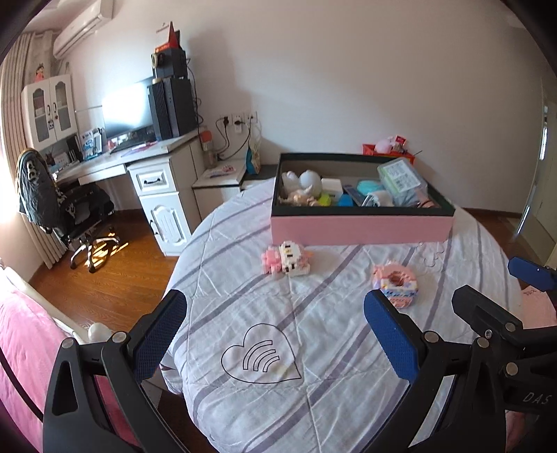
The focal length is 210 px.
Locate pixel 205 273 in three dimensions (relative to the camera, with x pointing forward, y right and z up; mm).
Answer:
(246, -82, -52)

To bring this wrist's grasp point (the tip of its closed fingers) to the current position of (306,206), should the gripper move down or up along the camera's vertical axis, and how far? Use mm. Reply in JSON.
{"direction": "up", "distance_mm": 62}

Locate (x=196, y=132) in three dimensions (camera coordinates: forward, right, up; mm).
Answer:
(1194, -485, 608)

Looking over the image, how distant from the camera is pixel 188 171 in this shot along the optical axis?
1.132 m

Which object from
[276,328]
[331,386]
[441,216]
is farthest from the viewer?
[441,216]

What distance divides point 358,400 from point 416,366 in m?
0.110

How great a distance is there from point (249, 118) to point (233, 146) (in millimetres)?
224

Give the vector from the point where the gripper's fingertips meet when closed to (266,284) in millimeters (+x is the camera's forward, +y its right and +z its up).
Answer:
(98, -8, -26)

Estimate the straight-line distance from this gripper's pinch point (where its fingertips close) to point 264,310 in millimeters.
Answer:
84

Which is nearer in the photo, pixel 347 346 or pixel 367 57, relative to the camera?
pixel 347 346

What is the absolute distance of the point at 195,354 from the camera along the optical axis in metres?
0.164

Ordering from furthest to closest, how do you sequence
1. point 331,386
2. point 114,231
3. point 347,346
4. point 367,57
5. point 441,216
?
point 114,231 > point 367,57 > point 441,216 > point 347,346 > point 331,386

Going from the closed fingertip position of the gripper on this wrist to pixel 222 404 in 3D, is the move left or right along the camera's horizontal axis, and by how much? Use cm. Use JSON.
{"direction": "left", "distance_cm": 4.1}

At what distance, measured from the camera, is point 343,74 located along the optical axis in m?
1.070

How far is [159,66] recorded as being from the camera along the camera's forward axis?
0.834 metres

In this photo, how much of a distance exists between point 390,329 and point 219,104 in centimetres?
151.3

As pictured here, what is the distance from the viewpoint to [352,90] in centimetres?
112.4

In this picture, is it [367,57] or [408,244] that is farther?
[367,57]

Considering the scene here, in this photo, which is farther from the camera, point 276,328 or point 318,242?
point 318,242

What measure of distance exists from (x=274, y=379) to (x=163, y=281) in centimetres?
123.0

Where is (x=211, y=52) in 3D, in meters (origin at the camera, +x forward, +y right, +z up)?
(1.013, -0.408, 1.169)

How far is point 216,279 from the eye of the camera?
0.780ft

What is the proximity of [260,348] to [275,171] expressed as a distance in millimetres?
1267

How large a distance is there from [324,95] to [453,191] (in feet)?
4.725

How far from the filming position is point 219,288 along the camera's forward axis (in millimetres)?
227

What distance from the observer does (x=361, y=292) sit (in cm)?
21.0

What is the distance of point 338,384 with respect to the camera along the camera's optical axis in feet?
0.439
